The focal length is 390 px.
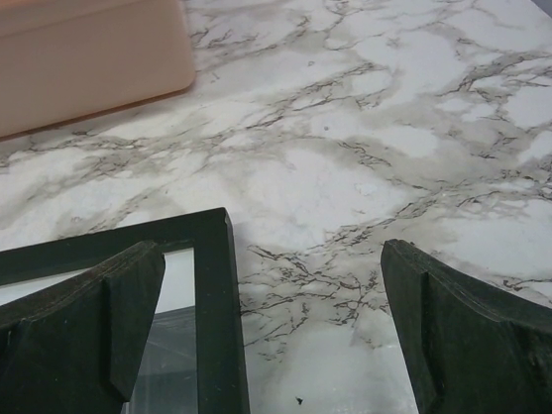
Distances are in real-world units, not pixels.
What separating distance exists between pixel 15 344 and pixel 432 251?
206 mm

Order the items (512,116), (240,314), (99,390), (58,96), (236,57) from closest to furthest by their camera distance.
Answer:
1. (99,390)
2. (240,314)
3. (512,116)
4. (58,96)
5. (236,57)

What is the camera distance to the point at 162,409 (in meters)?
0.185

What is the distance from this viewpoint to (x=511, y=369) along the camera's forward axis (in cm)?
6.5

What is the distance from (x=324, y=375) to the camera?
19.3 centimetres

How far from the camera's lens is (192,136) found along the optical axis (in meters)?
0.309

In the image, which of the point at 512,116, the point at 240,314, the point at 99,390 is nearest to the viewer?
the point at 99,390

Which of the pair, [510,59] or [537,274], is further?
[510,59]

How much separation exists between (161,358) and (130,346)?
0.087 m

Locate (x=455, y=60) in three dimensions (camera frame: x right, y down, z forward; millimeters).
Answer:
(153, -124, 323)

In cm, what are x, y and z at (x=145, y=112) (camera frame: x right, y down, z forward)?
(-11.2, -8.1, 33.5)

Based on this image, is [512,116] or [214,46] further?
[214,46]

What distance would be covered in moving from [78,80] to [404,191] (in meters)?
0.260

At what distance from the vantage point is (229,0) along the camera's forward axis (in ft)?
1.431

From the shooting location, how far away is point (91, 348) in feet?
0.321

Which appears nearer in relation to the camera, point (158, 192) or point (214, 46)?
point (158, 192)

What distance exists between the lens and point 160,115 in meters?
0.330

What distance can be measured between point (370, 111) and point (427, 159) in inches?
2.48

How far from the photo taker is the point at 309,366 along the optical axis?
19.7 centimetres

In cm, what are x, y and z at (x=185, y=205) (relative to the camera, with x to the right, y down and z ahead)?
(-6.2, -0.1, 26.9)

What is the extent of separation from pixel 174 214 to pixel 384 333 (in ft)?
0.500

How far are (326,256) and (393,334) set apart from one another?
0.189ft

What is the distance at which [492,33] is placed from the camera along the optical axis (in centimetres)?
33.9
